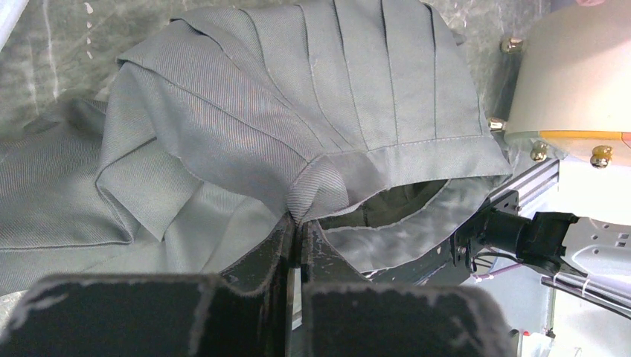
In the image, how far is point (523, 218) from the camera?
19.92 inches

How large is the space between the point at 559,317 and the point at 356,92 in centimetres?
98.9

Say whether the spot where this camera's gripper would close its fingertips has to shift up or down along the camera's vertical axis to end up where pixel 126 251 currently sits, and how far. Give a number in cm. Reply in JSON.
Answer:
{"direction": "down", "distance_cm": 3.4}

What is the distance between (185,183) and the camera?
22.7 centimetres

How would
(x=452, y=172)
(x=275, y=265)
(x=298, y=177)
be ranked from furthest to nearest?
(x=452, y=172) → (x=298, y=177) → (x=275, y=265)

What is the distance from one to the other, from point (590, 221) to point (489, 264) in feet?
0.665

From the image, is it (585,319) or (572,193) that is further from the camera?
(585,319)

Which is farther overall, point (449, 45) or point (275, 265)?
point (449, 45)

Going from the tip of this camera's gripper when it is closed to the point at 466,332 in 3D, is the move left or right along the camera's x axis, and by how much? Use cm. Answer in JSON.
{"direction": "right", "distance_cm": 2.1}

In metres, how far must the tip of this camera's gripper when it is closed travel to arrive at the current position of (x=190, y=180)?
0.116

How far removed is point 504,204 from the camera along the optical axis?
0.571 metres

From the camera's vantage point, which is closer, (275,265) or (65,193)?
(275,265)

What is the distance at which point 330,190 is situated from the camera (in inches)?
5.71

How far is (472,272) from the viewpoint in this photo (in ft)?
1.839

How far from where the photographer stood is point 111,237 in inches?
8.63

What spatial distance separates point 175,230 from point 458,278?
0.478 meters

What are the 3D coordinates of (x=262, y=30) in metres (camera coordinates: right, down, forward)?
(-0.037, -0.106, 0.225)

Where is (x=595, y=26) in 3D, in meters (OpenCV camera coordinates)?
(0.336, -0.184, 0.380)

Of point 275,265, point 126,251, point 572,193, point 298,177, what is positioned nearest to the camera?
point 275,265

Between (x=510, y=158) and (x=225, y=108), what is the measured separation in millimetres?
579

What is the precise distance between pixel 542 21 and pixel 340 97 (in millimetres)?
388

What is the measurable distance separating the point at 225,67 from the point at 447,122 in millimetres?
189

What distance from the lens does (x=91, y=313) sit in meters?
0.032

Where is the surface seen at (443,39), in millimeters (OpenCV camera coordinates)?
(117, -128, 289)

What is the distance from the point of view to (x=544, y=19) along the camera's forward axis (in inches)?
17.42

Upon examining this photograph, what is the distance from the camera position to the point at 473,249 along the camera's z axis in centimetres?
54.3

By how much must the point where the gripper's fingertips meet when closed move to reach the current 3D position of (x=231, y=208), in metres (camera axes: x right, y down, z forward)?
(-0.064, 0.006, 0.121)
